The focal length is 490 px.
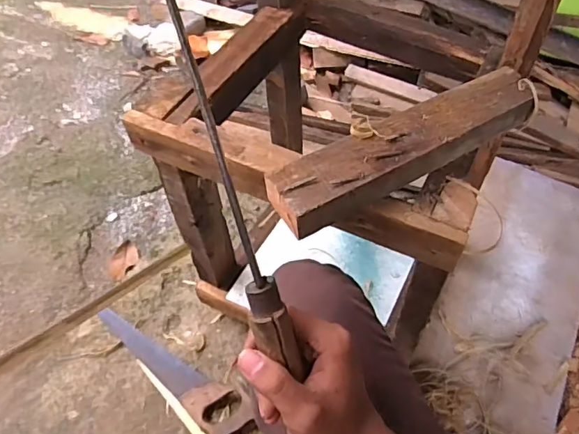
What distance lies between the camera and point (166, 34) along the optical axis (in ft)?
4.995

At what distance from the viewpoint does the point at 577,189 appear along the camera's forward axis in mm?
1043

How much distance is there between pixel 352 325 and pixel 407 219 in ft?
0.375

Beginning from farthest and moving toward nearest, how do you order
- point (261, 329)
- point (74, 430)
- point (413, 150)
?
point (74, 430) → point (413, 150) → point (261, 329)

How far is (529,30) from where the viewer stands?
0.512 metres

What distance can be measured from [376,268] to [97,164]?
799mm

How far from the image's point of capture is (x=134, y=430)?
0.948m

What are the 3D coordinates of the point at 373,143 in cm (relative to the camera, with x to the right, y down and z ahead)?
(8.9, -7.5, 47.9)

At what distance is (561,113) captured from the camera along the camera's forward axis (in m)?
1.178

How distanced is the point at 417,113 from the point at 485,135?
0.284 feet

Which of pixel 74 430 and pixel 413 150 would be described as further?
pixel 74 430

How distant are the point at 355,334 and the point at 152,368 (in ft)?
2.129

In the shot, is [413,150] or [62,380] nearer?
[413,150]

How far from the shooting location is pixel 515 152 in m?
1.100

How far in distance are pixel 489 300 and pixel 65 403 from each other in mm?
816

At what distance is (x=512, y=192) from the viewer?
106.9cm

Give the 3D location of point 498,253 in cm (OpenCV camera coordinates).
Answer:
(45.2, 7.7, 98.5)

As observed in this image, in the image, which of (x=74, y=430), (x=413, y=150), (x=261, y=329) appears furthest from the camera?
(x=74, y=430)

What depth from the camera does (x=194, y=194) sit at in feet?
2.436

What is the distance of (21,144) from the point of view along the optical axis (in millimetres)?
1399

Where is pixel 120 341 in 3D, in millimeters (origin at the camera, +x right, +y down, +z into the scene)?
(-308, 234, 1038)

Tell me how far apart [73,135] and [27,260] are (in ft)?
1.263
